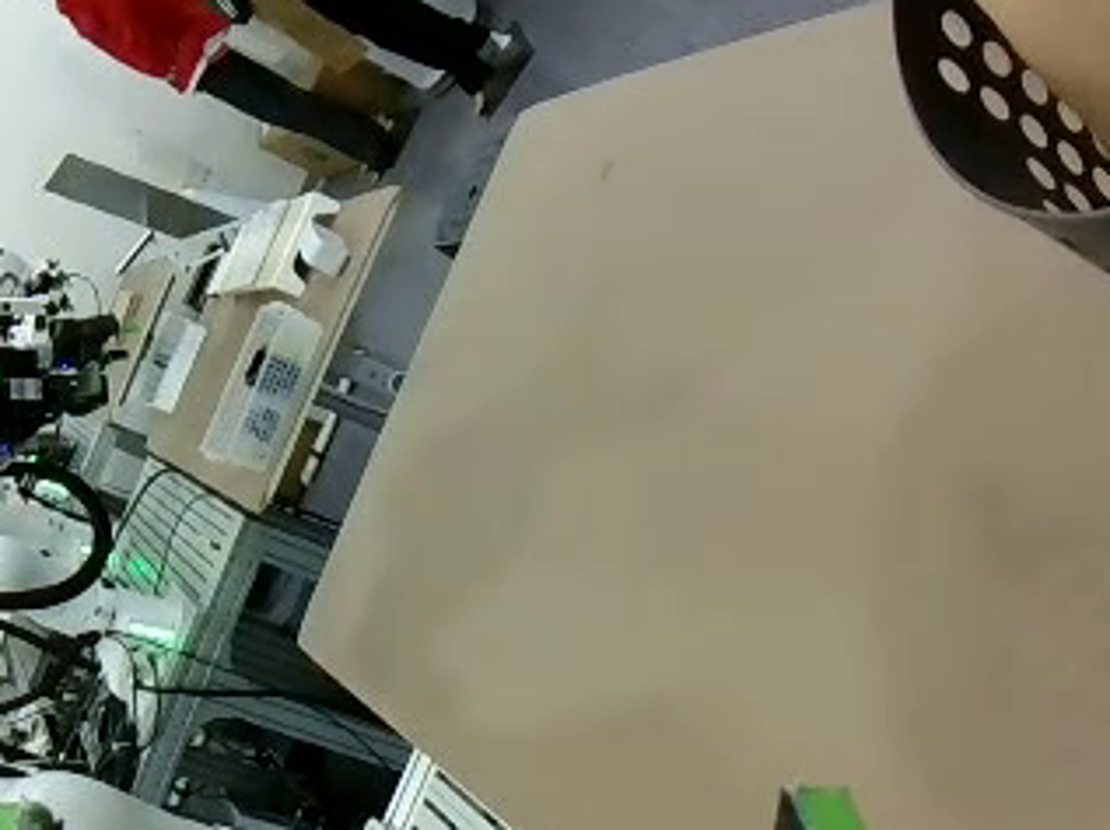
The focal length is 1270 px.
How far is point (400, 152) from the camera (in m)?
4.333
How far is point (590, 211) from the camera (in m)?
1.039
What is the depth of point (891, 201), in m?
0.688
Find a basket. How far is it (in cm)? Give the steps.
Position in the image: (264, 400)
Edges: (235, 465), (300, 314)
Size in pixels = sqrt((300 - 235)^2 + (465 - 314)^2) = 164 px
Real size ≈ 33.4 cm
Distance from the camera = focal length * real size / size in pixels = 1270 * 33.4 / 164 = 258.6 cm
